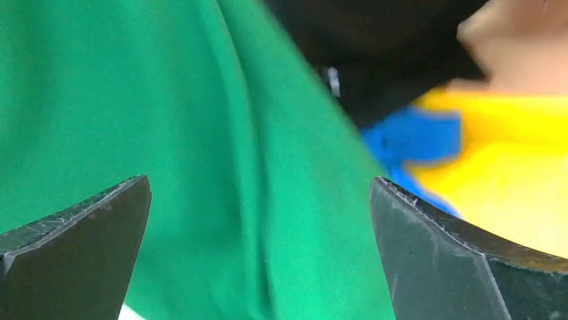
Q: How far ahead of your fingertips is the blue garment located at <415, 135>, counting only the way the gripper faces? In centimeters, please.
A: 17.4 centimeters
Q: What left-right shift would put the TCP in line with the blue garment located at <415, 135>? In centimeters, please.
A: 15.1 centimeters right
